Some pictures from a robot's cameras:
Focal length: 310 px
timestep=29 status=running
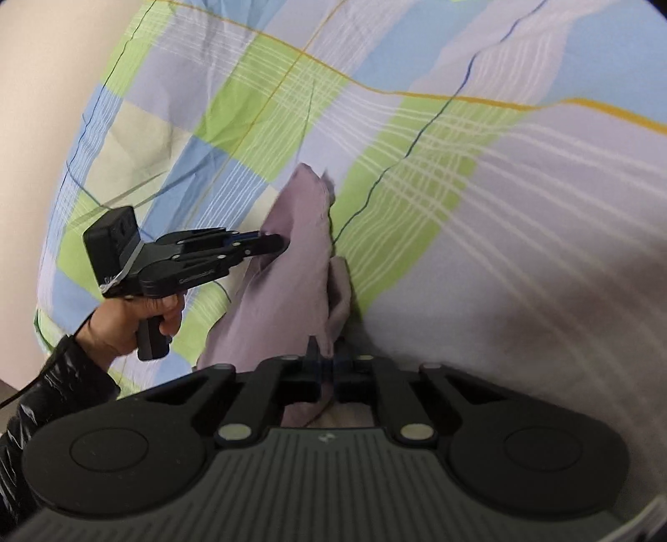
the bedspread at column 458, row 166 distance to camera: 136mm
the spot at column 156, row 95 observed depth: 356mm
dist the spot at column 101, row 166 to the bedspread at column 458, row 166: 508mm
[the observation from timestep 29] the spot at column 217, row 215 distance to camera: 425mm
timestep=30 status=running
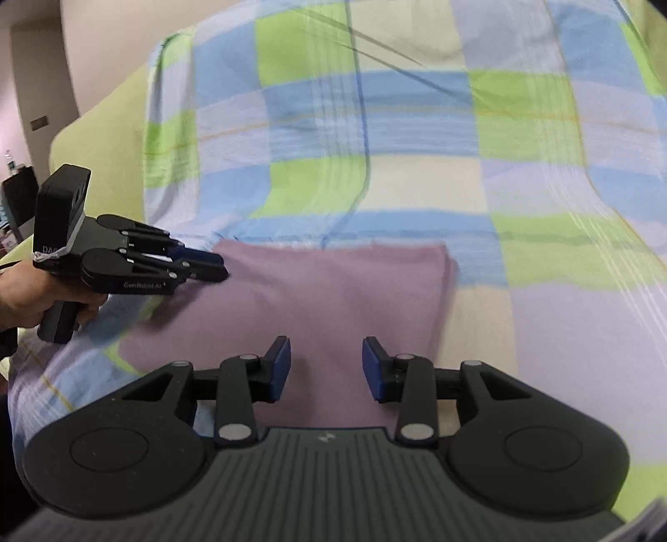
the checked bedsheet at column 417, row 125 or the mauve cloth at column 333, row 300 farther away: the checked bedsheet
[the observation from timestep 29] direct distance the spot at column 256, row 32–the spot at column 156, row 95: 169mm
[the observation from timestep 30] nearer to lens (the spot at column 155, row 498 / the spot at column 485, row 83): the spot at column 155, row 498
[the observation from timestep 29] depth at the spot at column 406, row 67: 252mm
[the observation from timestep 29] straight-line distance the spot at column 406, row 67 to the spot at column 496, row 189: 216mm
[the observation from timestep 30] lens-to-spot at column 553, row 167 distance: 342mm
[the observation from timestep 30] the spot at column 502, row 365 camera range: 148mm
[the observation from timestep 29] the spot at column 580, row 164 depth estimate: 75mm
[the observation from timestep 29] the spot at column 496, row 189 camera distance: 110mm
